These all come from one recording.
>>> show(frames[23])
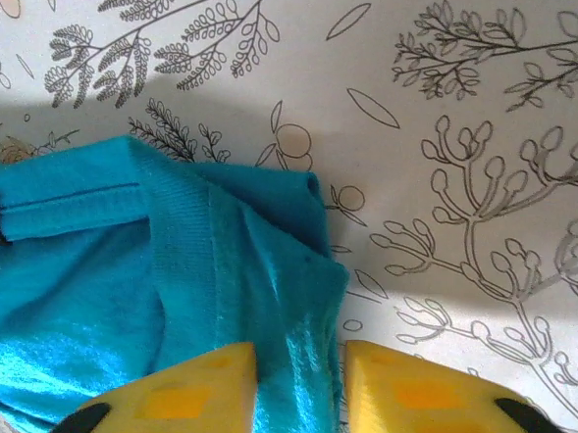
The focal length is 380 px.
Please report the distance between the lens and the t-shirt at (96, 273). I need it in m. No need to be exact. about 0.12 m
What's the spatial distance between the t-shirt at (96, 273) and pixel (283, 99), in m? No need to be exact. about 0.08 m
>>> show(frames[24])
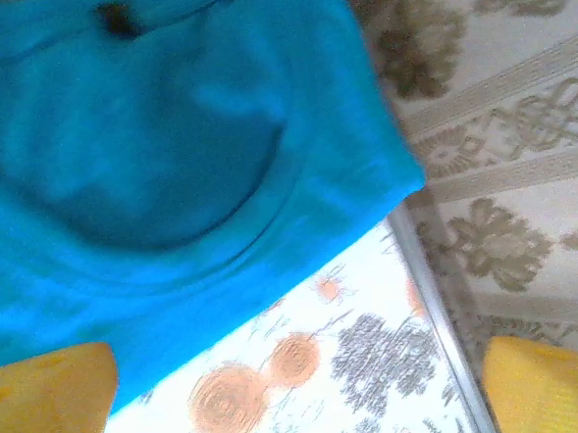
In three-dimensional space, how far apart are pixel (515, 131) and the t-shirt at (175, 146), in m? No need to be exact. about 0.18 m
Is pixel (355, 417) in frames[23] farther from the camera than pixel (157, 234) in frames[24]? no
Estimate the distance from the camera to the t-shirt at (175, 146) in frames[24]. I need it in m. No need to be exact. about 0.15 m
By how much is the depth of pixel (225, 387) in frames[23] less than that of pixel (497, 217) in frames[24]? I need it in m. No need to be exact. 0.18 m
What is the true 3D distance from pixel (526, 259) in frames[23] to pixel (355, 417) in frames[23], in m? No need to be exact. about 0.05 m
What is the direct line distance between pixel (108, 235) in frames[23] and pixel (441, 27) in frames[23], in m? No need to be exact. about 0.10 m
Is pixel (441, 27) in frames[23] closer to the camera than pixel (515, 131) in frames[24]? yes
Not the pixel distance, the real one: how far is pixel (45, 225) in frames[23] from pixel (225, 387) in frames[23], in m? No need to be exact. about 0.08 m
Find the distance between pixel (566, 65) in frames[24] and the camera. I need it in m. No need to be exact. about 0.18 m
